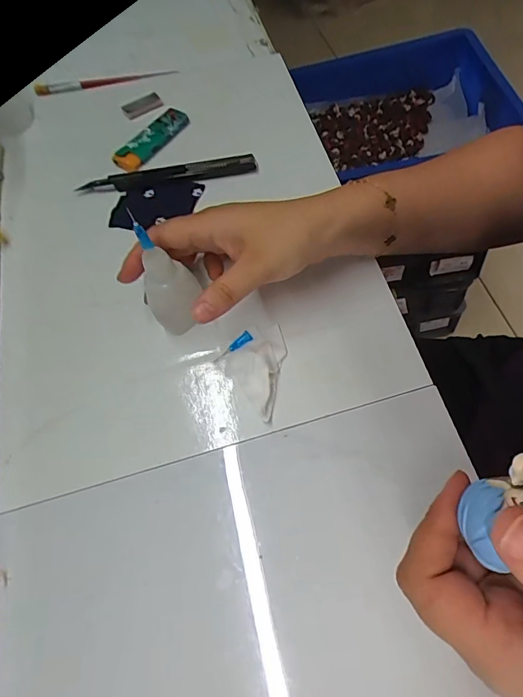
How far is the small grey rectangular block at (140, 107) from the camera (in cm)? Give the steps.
Opposite edges: (124, 114), (160, 98)
Physical span across the line of sight ≈ 3.8 cm
Span in the image = √((160 − 124)² + (114 − 98)²) = 39 px
Focal length ≈ 450 px
Distance from the camera = focal length × physical span / span in the image = 450 × 3.8 / 39 = 43.8 cm
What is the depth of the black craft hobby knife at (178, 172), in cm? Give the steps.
Opposite edges: (76, 189), (256, 162)
Physical span across the line of sight ≈ 15.5 cm
Span in the image = √((256 − 76)² + (189 − 162)²) = 182 px
Distance from the camera = focal length × physical span / span in the image = 450 × 15.5 / 182 = 38.3 cm
